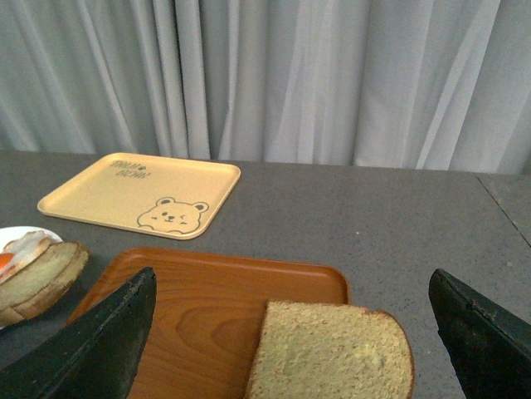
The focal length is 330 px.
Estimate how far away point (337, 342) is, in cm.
32.1
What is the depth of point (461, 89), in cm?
54.3
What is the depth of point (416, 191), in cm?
59.9
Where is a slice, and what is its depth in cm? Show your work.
Pixel: (332, 350)
Endpoints: (256, 350), (411, 350)
Span in pixels = 411 - 256 = 155 px
Real span ~ 14.6 cm
Distance = focal length * real span / span in pixels = 330 * 14.6 / 155 = 31.1 cm
